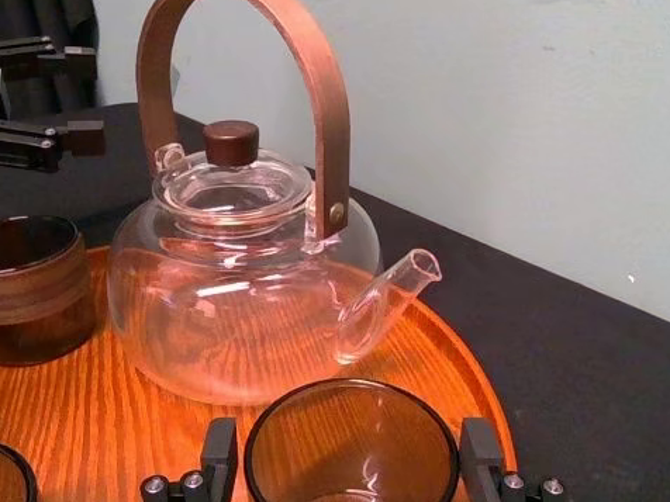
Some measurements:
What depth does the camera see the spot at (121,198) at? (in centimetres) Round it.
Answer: 50cm, roughly.
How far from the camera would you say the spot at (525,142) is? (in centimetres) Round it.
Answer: Looks like 39cm.
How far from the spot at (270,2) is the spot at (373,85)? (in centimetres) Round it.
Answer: Somewhere around 27cm.
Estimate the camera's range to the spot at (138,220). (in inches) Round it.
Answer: The camera is 11in from the spot at (138,220).
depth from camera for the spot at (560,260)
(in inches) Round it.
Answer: 16in, roughly.
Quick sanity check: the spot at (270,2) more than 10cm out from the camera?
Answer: Yes.
